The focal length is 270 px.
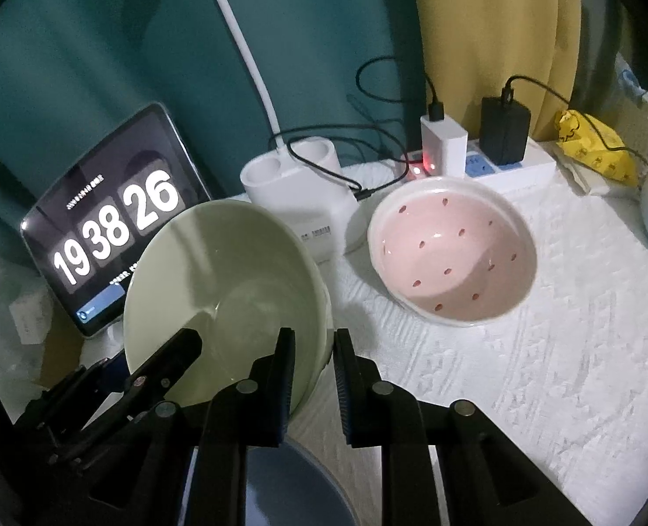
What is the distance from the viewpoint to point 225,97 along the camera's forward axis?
0.650 ft

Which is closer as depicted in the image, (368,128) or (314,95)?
(314,95)

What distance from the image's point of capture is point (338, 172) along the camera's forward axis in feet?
0.768

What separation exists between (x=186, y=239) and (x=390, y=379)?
0.157 metres

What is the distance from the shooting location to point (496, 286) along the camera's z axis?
0.164 m

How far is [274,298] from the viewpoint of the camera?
156 mm

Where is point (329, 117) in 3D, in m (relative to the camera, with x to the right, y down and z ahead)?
(0.006, -0.142, 0.235)

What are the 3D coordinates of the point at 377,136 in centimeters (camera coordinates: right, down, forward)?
(5.9, -13.7, 26.5)

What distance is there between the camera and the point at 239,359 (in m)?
0.153

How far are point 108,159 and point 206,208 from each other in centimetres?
18.0

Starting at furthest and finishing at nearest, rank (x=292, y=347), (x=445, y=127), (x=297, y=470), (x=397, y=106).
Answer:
(x=397, y=106)
(x=445, y=127)
(x=297, y=470)
(x=292, y=347)

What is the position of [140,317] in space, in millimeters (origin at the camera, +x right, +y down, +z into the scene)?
(-103, 31, 124)

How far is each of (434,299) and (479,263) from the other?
0.050 meters

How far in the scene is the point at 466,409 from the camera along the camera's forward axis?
64mm

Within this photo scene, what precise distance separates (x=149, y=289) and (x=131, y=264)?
0.138 m

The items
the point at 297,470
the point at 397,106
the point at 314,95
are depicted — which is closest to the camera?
the point at 297,470

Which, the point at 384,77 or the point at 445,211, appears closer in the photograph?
the point at 445,211

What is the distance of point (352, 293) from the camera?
0.699 feet

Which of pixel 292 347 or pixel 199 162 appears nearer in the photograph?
pixel 292 347

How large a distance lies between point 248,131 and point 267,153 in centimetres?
3.2

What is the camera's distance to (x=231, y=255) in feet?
0.493

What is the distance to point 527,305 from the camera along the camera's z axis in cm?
16.5

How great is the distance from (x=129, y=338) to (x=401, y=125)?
30.7 cm
